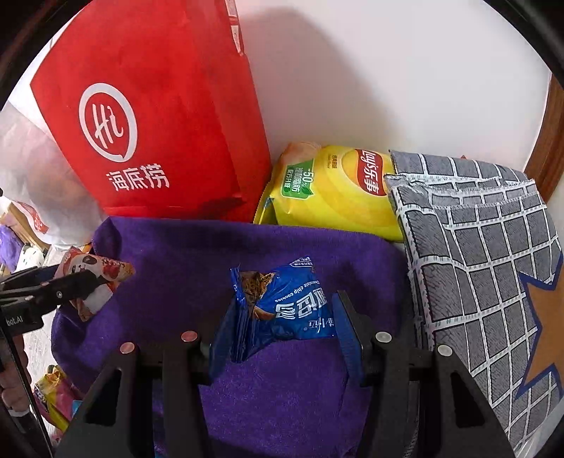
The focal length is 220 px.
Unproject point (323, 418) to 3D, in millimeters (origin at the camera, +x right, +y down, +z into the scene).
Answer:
(26, 125, 113)

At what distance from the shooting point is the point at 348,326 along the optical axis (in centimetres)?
8.2

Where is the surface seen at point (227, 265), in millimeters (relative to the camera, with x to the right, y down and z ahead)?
(-55, 24, 197)

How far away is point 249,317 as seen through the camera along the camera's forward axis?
100 millimetres

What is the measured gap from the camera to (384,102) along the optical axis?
0.197 metres

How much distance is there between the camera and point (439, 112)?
186 mm

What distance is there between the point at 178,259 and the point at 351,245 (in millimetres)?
171

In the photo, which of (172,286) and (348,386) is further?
(172,286)

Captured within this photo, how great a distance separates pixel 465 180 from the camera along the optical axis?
0.163 meters

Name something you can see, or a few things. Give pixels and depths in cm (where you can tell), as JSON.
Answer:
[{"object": "purple cloth", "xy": [246, 254], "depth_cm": 19.6}, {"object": "checked cloth", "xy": [475, 254]}]

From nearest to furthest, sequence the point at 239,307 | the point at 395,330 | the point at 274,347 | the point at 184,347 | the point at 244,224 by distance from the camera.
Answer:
the point at 184,347 → the point at 239,307 → the point at 395,330 → the point at 274,347 → the point at 244,224

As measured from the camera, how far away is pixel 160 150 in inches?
5.46

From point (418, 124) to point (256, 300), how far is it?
0.272m

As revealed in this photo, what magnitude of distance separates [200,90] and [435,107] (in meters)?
0.260

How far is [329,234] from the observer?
17.3cm

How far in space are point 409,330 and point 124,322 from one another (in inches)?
10.67

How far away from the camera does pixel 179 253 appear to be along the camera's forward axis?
8.31 inches

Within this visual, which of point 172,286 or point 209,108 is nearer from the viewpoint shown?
point 209,108
